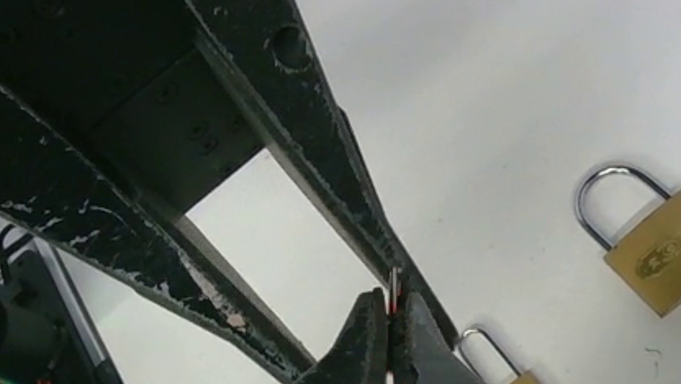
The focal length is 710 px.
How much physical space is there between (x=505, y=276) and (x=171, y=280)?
0.348m

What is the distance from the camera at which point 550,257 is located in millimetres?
455

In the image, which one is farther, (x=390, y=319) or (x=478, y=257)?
(x=478, y=257)

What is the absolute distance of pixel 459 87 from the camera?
21.28 inches

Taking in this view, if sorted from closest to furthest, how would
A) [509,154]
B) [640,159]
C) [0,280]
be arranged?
[640,159] → [509,154] → [0,280]

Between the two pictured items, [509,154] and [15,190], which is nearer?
[15,190]

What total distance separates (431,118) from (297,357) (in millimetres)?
399

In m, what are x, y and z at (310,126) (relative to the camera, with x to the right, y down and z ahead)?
(-0.006, -0.013, 0.150)

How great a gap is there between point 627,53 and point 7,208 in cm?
45.8

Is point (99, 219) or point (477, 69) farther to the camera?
point (477, 69)

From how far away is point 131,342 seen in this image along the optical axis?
1.891 feet

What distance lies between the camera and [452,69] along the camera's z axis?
0.549 meters

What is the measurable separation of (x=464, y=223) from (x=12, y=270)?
41.4 cm

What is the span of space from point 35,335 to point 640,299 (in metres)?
0.452

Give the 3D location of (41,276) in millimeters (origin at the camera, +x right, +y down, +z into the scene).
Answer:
(-258, 75, 634)

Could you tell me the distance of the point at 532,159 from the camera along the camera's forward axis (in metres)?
0.489

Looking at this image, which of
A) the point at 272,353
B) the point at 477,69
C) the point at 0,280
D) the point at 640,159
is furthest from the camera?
the point at 0,280

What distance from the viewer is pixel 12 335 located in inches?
21.66

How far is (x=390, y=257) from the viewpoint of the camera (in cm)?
16.1

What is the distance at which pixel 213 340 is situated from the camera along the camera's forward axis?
0.544 meters

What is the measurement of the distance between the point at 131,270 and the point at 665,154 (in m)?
0.399

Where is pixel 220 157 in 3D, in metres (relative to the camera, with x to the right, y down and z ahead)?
(-0.032, -0.009, 0.193)

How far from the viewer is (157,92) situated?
16.4 centimetres
